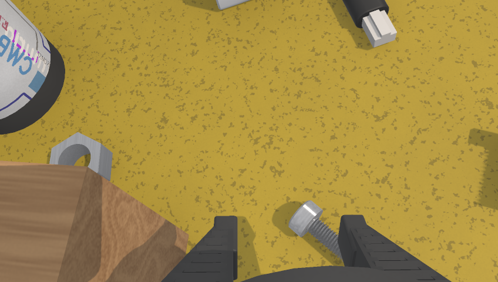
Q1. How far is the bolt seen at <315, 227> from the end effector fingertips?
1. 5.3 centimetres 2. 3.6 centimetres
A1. 1

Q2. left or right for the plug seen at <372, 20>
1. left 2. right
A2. 2

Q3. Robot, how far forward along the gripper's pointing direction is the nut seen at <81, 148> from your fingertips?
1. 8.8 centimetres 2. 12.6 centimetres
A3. 1

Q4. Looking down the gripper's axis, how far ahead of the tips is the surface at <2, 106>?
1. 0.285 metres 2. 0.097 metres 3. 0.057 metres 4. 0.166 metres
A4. 2

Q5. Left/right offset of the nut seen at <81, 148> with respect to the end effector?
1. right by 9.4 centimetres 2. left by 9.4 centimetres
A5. 2

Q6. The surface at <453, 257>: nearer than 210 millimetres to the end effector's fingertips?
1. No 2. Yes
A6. 2

